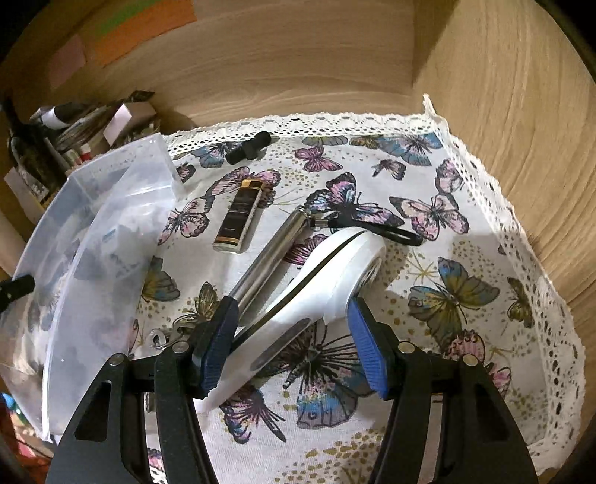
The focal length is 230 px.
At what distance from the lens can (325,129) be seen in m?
0.260

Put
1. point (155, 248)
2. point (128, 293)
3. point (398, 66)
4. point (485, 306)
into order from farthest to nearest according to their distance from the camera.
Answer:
point (398, 66)
point (155, 248)
point (128, 293)
point (485, 306)

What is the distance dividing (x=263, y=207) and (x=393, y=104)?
283mm

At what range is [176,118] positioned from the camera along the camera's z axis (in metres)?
0.318

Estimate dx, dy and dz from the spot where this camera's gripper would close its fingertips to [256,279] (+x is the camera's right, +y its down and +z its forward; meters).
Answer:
(-0.024, -0.015, 0.022)

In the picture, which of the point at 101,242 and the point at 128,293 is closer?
the point at 101,242

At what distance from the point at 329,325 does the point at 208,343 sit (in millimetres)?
78

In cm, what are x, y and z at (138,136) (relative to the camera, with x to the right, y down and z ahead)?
(-23.6, -17.2, 26.8)

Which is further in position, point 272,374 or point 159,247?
point 159,247

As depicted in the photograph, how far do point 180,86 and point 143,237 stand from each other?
277mm

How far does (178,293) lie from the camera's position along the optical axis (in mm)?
155

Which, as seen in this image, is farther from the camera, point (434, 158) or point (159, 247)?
point (434, 158)

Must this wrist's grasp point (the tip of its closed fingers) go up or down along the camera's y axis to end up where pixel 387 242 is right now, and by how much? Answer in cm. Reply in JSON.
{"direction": "up", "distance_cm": 4.0}

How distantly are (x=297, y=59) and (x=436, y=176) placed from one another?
24.8 cm

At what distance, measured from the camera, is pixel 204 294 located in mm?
154

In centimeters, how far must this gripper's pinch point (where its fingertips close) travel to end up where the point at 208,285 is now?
6.8

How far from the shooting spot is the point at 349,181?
0.207 metres

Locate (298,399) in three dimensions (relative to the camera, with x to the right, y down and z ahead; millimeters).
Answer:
(4, 83, 107)

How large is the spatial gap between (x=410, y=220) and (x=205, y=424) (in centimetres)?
20.9

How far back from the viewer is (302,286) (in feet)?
0.374

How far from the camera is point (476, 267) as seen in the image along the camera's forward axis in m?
0.136

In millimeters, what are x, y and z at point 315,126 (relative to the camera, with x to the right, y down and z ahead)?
(30, -152, 260)

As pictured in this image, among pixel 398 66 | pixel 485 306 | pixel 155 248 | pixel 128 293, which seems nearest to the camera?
pixel 485 306

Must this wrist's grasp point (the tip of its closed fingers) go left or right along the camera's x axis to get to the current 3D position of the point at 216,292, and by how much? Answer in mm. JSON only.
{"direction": "left", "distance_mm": 54}

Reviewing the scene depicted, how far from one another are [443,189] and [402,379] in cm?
20.1

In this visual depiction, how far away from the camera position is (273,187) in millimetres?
214

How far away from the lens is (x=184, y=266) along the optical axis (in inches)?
6.69
